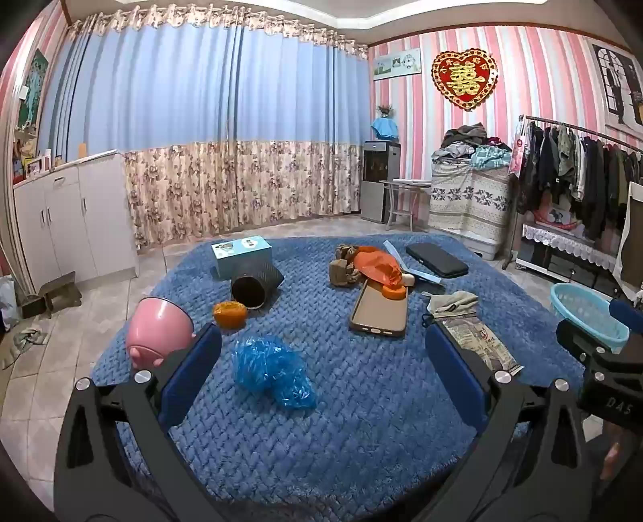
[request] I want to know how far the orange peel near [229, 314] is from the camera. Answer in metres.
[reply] 0.31 m
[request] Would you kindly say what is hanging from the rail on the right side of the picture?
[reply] Mostly dark clothes are hanging from the rail.
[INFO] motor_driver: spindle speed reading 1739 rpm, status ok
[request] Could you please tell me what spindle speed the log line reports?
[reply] 1739 rpm
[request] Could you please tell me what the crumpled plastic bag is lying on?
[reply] The blue quilted bed cover
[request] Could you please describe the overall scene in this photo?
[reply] This is a bedroom with pink striped walls, long curtains and a tiled floor. A bed in the middle has assorted household items scattered over it, and there are white cabinets on the left and a clothes rack on the right. Black gripper parts show along the bottom of the view.
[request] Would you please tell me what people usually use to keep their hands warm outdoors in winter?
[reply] Gloves or mittens
